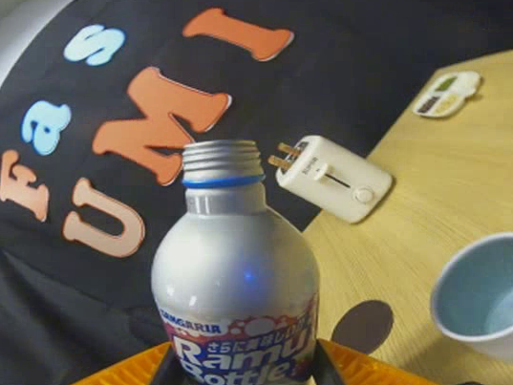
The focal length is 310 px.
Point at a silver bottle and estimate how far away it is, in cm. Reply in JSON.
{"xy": [237, 290], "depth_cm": 9.9}
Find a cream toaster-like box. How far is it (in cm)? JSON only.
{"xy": [333, 178], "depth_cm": 49.6}
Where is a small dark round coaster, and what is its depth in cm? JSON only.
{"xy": [363, 326], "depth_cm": 35.3}
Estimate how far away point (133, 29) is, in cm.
67.7
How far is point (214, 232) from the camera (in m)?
0.105
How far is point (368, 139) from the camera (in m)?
0.751
